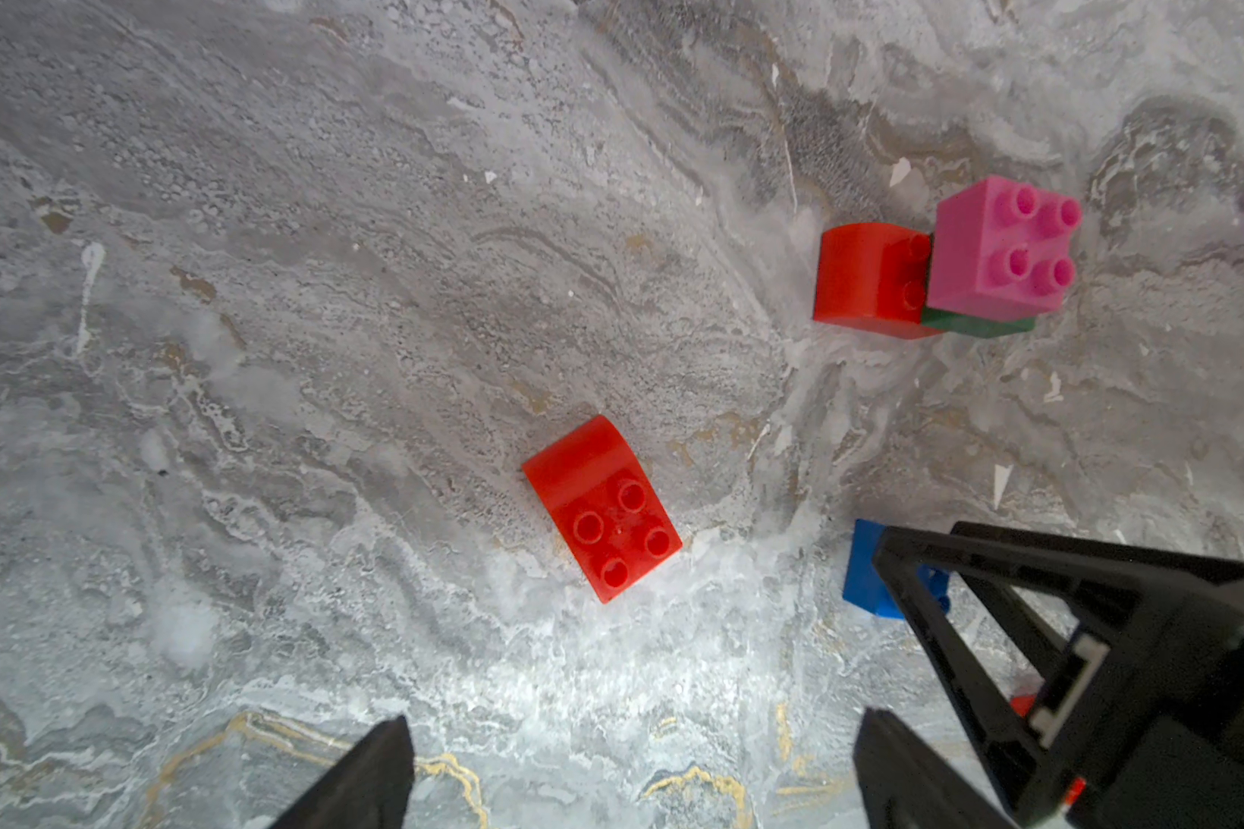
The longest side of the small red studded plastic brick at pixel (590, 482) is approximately 48mm.
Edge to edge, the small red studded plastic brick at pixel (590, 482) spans 30mm.
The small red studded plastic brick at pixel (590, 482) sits 155mm from the camera.
